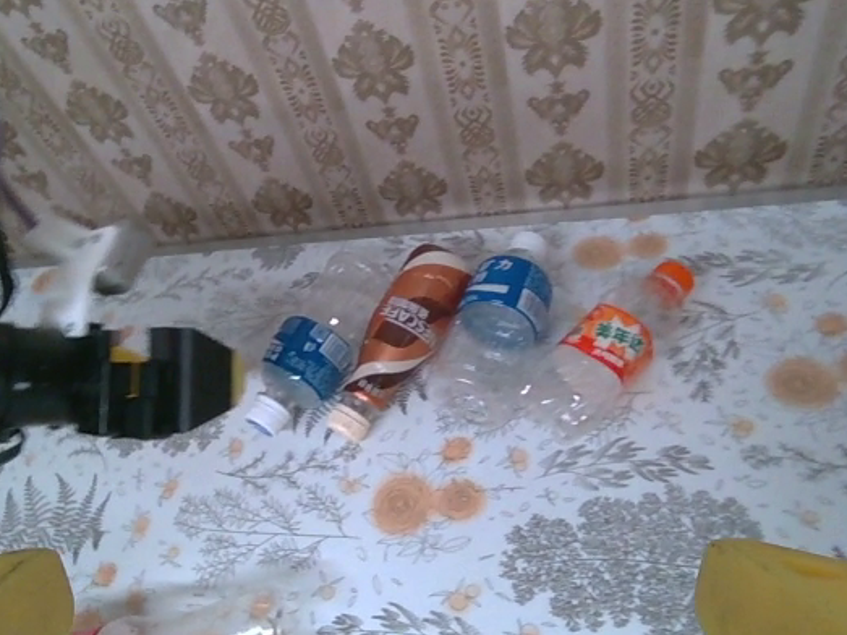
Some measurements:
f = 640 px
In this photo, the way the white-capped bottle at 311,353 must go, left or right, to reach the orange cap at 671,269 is right.
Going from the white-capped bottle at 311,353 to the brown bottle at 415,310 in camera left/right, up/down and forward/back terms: 0.08 metres to the right, 0.03 metres up and 0.00 metres back.
